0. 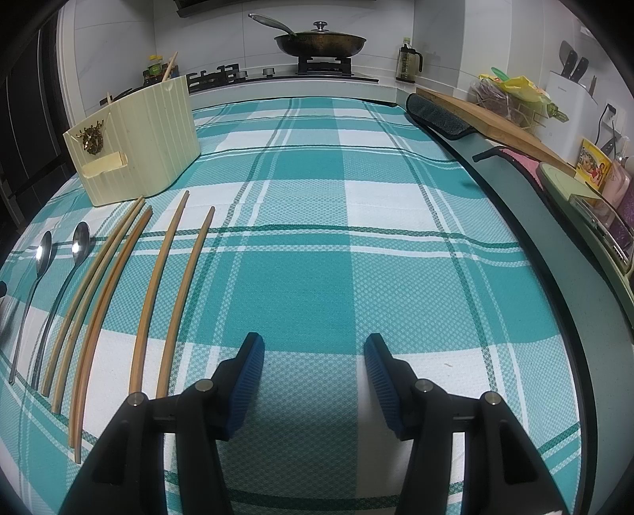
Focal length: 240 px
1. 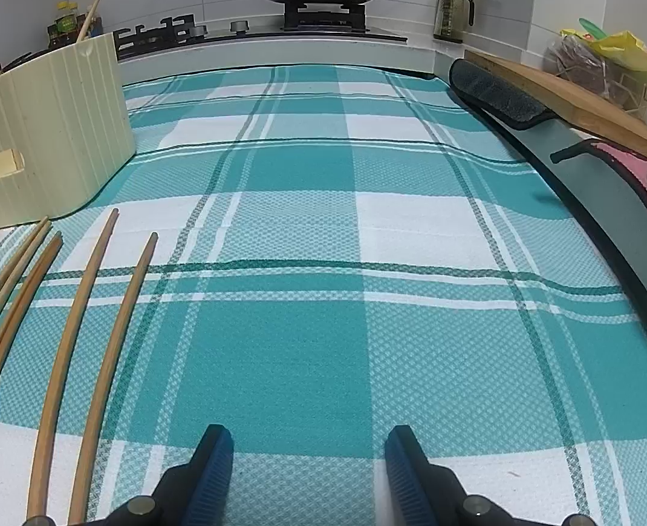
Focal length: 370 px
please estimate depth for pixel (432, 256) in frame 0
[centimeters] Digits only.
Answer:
16.1
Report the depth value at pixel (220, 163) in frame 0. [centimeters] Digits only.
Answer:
26.5
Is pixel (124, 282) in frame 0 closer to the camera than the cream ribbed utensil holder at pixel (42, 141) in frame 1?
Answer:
yes
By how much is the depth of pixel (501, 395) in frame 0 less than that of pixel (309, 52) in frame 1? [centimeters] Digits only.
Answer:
48.0
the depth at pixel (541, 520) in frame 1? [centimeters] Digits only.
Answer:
8.7
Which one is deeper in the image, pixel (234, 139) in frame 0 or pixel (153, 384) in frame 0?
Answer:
pixel (234, 139) in frame 0
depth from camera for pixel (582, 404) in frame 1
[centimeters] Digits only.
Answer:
12.2
